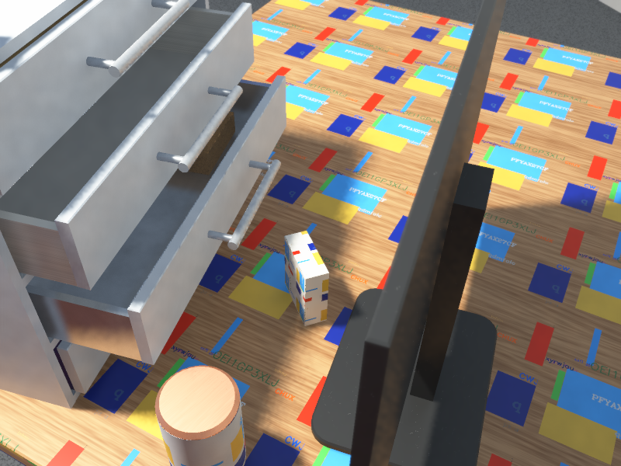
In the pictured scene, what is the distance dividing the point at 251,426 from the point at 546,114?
0.759 m

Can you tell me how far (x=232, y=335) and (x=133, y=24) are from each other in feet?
1.165

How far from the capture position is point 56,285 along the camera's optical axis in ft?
2.144

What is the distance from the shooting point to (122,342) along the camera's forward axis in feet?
1.896

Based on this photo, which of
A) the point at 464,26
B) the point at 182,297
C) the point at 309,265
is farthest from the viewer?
the point at 464,26

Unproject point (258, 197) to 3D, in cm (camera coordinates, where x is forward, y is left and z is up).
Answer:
(69.5, 5.7, 3.9)

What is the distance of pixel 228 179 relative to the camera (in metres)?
0.684

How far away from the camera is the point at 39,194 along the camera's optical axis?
0.618 m

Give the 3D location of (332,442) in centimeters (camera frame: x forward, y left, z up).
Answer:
(63.3, -2.2, -21.0)

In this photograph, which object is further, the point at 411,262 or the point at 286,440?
the point at 286,440

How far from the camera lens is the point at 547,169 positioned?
3.215 feet

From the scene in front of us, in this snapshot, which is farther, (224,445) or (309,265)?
(309,265)

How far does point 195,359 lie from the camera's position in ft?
2.342

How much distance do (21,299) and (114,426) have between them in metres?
0.185

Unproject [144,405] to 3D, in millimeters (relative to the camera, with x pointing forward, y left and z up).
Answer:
(671, 176, -183)

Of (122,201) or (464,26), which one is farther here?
(464,26)

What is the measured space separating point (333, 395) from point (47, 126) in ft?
1.266

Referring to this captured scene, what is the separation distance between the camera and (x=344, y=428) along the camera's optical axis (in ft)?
2.114

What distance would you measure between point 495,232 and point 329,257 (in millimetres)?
237

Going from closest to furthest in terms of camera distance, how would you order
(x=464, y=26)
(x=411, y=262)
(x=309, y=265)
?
(x=411, y=262) → (x=309, y=265) → (x=464, y=26)

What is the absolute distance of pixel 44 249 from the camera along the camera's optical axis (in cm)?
51.4

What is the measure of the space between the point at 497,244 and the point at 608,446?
29.9 centimetres

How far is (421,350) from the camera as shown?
2.032 ft
